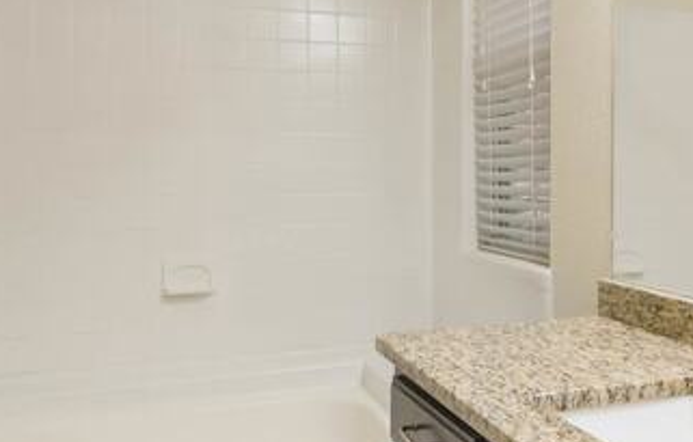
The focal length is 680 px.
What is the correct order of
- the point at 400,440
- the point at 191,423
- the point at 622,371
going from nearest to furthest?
the point at 622,371 < the point at 400,440 < the point at 191,423

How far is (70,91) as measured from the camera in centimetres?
243

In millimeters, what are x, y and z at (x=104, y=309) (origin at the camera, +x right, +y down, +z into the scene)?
(-803, 291, 2507)

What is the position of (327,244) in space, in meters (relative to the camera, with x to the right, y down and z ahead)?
(-0.06, 0.08, 2.66)

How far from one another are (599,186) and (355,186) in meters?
1.23

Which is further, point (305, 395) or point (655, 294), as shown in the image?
point (305, 395)

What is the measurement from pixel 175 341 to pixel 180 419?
266mm

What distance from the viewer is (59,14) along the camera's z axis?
7.88ft

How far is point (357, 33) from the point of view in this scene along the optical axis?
2.62 meters

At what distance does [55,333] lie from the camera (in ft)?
8.14

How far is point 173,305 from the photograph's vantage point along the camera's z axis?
2.55 meters

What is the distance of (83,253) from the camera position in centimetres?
248

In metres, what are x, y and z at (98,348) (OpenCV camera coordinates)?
(-0.82, 0.42, 2.51)

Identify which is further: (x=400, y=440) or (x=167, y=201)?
(x=167, y=201)

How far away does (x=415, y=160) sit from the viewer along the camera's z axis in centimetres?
272

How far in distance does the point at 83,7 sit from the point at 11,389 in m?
1.28

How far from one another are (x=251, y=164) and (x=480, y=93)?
89 cm

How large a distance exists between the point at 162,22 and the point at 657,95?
1.75 m

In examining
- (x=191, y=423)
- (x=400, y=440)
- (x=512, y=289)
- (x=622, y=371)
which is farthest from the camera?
(x=191, y=423)

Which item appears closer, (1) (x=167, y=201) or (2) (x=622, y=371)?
(2) (x=622, y=371)

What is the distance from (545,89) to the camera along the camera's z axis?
1830 mm

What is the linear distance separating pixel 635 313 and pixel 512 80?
89 centimetres

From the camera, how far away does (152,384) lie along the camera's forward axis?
8.32 ft
